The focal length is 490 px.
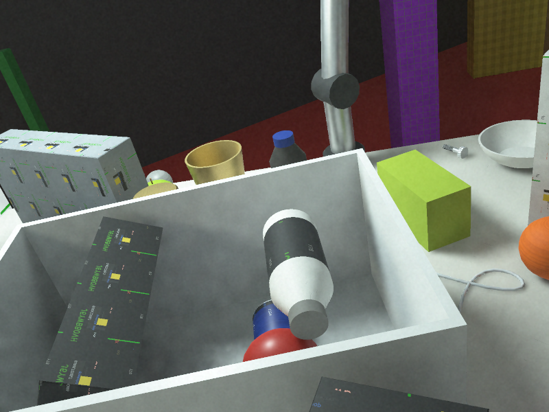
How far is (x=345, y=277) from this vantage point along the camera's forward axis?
0.60 meters

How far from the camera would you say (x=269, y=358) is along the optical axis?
0.31 m

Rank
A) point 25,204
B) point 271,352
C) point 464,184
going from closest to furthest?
point 271,352 < point 464,184 < point 25,204

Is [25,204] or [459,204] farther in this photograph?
[25,204]

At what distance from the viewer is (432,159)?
2.649 ft

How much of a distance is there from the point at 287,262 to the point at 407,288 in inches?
4.05

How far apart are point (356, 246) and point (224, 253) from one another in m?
0.15

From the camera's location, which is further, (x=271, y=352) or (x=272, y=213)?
(x=272, y=213)

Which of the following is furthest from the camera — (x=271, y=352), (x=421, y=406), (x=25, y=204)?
(x=25, y=204)

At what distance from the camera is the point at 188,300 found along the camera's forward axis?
1.951 ft

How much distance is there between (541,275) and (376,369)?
1.008 ft

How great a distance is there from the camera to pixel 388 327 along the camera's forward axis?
20.61 inches

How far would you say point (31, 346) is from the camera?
493mm

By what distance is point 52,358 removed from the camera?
0.34m

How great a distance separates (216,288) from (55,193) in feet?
0.96

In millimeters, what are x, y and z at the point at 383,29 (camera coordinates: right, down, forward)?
(503, -812, 2252)

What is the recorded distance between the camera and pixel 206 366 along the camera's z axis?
1.735 feet

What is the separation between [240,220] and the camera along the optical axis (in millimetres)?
543

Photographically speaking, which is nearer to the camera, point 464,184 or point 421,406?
point 421,406

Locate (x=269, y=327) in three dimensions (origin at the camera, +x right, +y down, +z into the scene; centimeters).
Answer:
(-0.5, 12.1, 48.6)

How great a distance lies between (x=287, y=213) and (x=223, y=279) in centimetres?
15.5

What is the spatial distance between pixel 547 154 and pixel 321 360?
1.257 feet

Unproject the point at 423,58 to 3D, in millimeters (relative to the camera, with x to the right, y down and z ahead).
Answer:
(605, -597, 1987)
